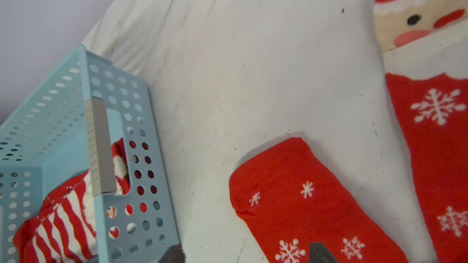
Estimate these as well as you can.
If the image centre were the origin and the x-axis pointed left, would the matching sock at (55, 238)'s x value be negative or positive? positive
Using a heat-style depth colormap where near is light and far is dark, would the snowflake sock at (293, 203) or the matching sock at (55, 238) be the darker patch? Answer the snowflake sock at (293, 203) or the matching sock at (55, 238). the matching sock
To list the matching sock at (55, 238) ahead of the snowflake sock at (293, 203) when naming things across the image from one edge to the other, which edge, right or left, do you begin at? left
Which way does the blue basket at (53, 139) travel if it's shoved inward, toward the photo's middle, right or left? right
